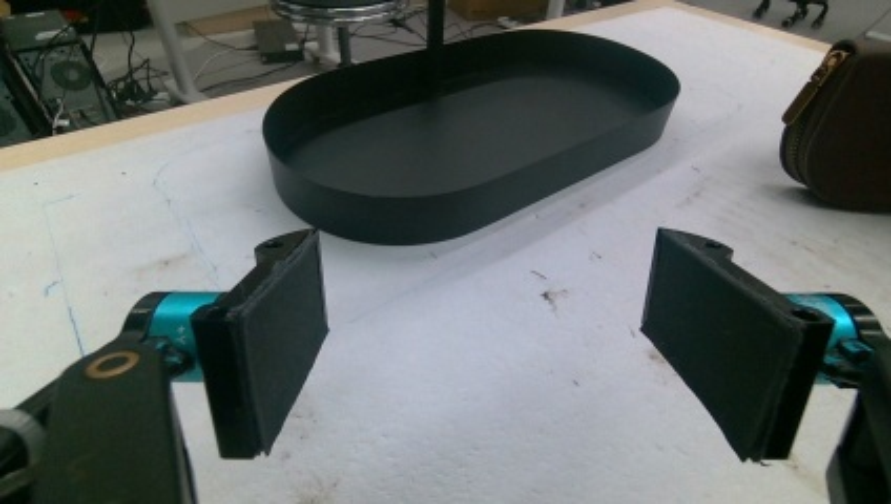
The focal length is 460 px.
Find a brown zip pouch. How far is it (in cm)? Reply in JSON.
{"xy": [837, 118], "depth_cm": 24.5}
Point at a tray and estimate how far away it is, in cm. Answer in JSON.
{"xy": [425, 139], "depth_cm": 30.4}
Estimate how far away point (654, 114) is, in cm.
28.6
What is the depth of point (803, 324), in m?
0.065
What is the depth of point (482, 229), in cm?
24.0
